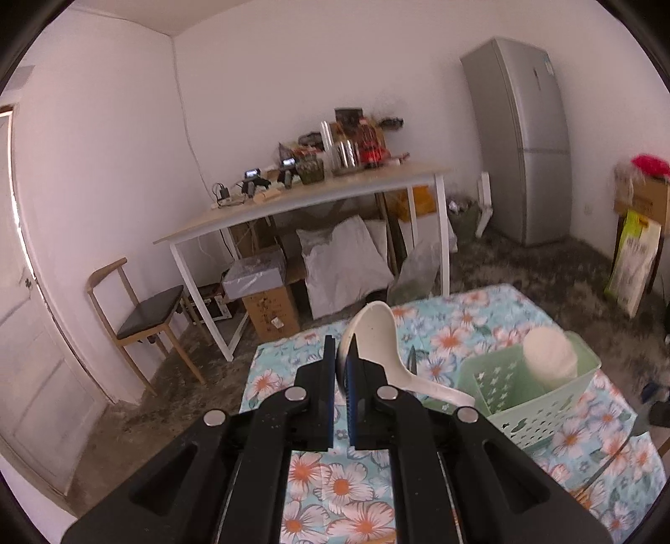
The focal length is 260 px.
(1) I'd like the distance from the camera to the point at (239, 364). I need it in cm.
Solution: 119.3 centimeters
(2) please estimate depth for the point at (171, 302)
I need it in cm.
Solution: 104.8 centimeters
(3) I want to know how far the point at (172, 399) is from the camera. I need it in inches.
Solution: 39.5 inches
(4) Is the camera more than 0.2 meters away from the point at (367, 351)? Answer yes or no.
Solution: no
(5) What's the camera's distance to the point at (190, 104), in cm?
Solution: 165.3 centimeters
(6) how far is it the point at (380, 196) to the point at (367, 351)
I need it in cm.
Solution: 157.2 centimeters
